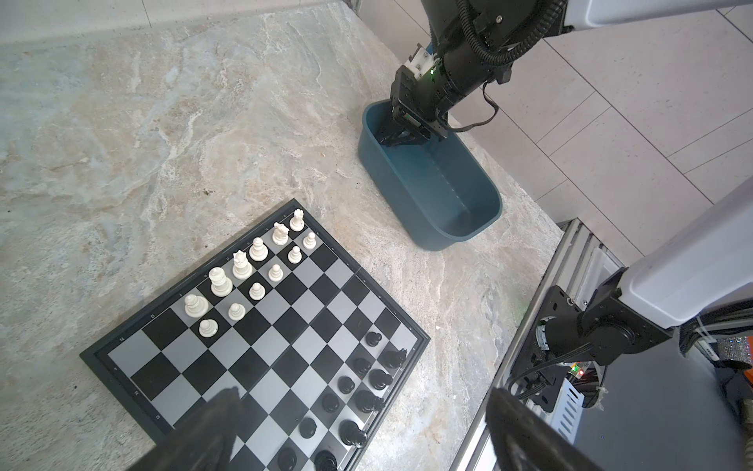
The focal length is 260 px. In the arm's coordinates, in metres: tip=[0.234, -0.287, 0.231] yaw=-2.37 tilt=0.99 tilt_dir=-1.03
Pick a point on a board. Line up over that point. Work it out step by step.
Board: pixel (293, 326)
Where the gripper would land: (295, 402)
Error right in the picture ≈ -0.009 m
Error up in the picture ≈ 0.069 m
Picture right, in the arm's axes = (cos(yaw), sin(yaw)) = (cos(-2.37), sin(-2.37)) = (-0.717, -0.697)
Picture up, in the arm's axes = (-sin(yaw), cos(yaw)) = (0.697, -0.717)
Move = error right · picture right + error up · picture up = -0.009 · (-0.717, -0.697) + 0.069 · (0.697, -0.717) = (0.055, -0.043) m
Target = tip + move = (0.234, -0.287) + (0.055, -0.043) = (0.289, -0.330) m
Length of the move = √(0.055² + (-0.043)²) = 0.070 m
Lined up already (within 0.02 m)? 0.070 ≥ 0.02, so no
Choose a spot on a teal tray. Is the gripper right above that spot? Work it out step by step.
Teal tray: pixel (431, 240)
Where the gripper would land: (295, 402)
Error right in the picture ≈ 0.175 m
Error up in the picture ≈ 0.193 m
Picture right, in the arm's axes = (cos(yaw), sin(yaw)) = (cos(-2.37), sin(-2.37)) = (-0.717, -0.697)
Picture up, in the arm's axes = (-sin(yaw), cos(yaw)) = (0.697, -0.717)
Move = error right · picture right + error up · picture up = 0.175 · (-0.717, -0.697) + 0.193 · (0.697, -0.717) = (0.009, -0.260) m
Target = tip + move = (0.234, -0.287) + (0.009, -0.260) = (0.243, -0.547) m
Length of the move = √(0.009² + (-0.260)²) = 0.260 m
Lined up (within 0.02 m)? 0.260 ≥ 0.02, so no
